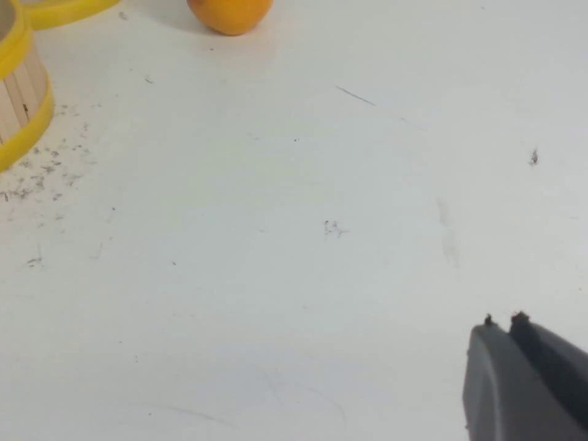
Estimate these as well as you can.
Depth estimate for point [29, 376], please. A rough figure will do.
24 centimetres
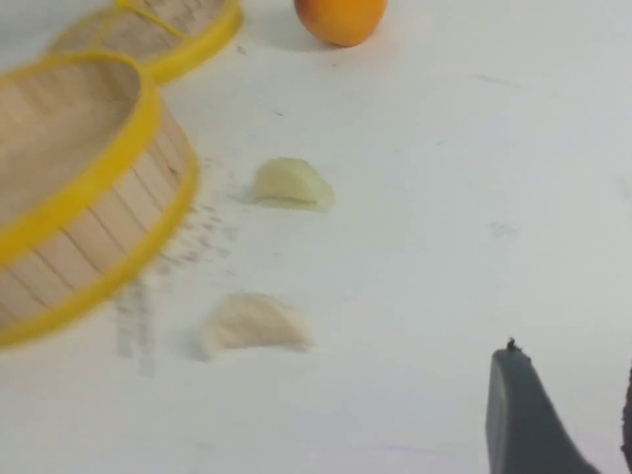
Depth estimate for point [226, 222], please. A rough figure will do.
37 centimetres
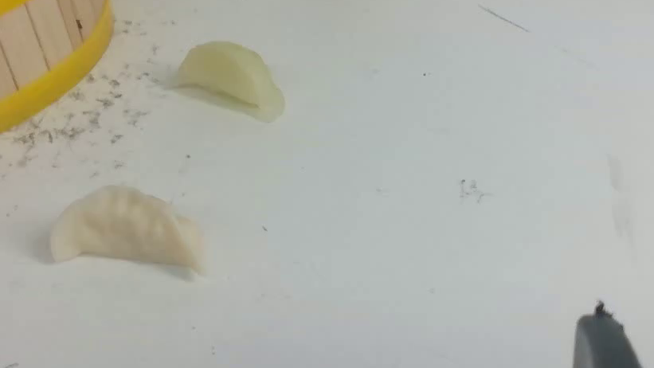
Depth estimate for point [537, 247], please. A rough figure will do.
29 centimetres
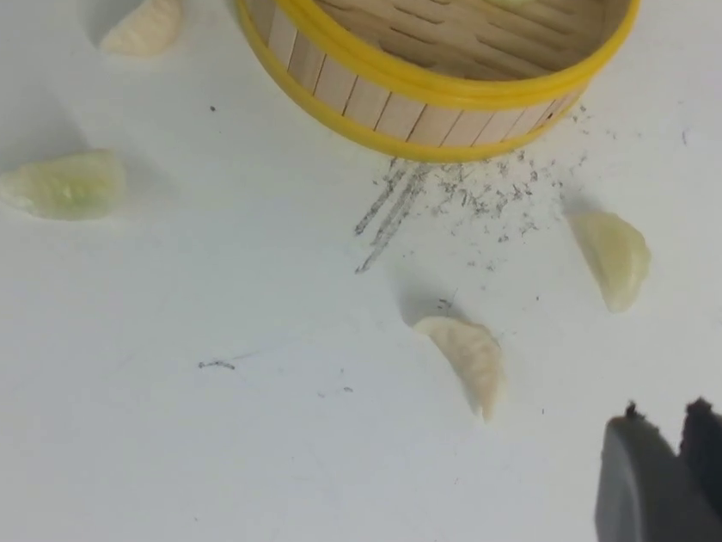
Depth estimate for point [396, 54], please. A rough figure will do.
41 centimetres
